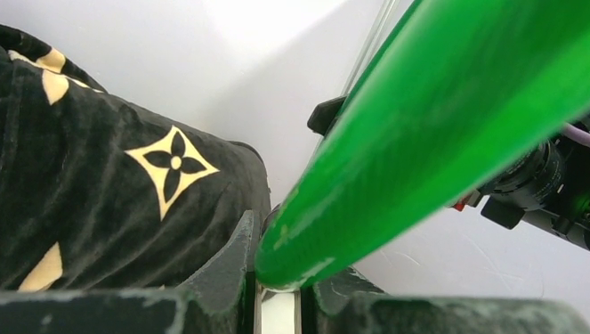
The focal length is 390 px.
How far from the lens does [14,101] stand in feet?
1.425

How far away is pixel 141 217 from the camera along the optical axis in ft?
1.702

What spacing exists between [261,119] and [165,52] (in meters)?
0.289

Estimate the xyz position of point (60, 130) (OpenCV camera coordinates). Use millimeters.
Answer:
(-287, -45, 460)

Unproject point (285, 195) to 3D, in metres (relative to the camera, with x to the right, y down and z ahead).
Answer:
(-0.028, 0.081, 1.098)

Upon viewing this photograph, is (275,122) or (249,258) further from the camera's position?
(275,122)

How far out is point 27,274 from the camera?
1.361 ft

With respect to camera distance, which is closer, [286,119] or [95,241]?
[95,241]

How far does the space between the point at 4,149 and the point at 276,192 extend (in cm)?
71.5

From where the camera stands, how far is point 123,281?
0.523 metres

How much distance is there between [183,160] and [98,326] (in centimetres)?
58.4

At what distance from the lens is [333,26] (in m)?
0.970

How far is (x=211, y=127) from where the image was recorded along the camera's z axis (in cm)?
83.8

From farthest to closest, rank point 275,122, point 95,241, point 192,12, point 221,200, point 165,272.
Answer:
point 275,122 > point 192,12 > point 221,200 > point 165,272 > point 95,241

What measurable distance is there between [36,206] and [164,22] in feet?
1.310

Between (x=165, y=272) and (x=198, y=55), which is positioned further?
(x=198, y=55)

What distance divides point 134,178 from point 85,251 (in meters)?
0.111

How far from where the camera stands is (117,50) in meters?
0.643

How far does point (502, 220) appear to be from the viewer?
30.8cm

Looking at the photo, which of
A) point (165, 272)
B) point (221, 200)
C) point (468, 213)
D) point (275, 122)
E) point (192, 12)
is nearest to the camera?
point (165, 272)

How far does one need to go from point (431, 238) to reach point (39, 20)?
2.816 ft

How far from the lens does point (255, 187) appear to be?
71.6 cm

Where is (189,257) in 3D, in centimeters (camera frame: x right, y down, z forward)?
(-16.3, 14.1, 59.1)
